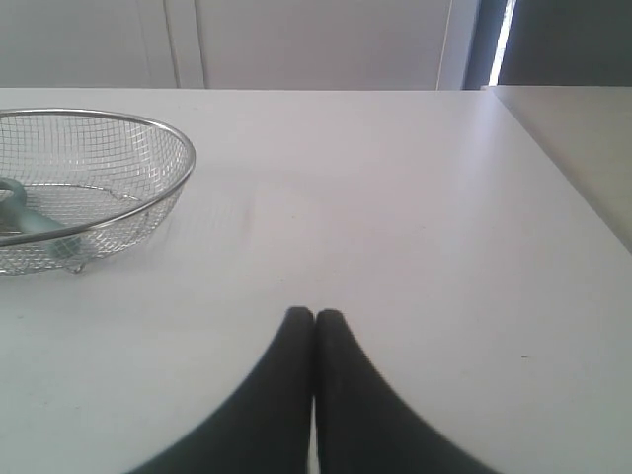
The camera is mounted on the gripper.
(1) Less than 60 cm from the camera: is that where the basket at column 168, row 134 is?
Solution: Yes.
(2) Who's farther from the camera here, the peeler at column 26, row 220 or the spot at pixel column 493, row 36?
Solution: The spot at pixel column 493, row 36 is farther.
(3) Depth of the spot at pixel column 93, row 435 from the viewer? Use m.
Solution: I'd estimate 0.272 m.
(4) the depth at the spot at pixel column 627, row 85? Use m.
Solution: 0.929 m.
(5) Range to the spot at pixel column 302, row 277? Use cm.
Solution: 38.0 cm, roughly.
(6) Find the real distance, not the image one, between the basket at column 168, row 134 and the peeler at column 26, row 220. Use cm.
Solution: Roughly 13.7 cm in a straight line.
